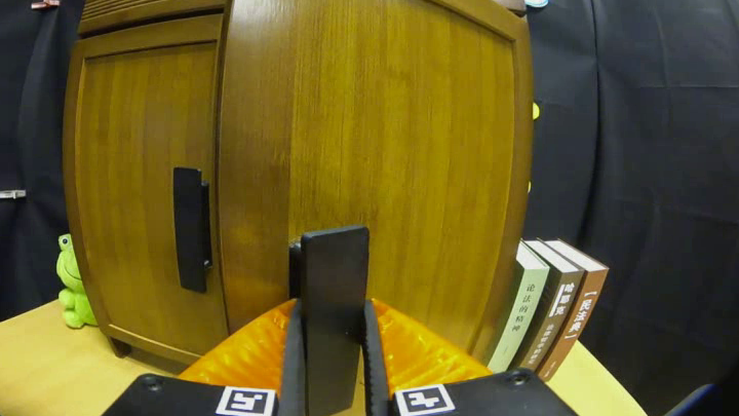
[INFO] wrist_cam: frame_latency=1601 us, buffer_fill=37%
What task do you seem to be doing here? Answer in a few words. Apparently opening or closing a cabinet door
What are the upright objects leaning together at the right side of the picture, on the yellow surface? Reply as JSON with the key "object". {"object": "books"}
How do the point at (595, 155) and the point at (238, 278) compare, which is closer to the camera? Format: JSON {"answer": "point at (238, 278)"}
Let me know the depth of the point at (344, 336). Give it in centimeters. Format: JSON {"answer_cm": 14.1}
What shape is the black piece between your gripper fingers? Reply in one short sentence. It is a tall, narrow rectangular block.
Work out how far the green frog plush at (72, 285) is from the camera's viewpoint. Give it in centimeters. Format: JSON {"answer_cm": 42.1}
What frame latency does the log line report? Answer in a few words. 1601 us
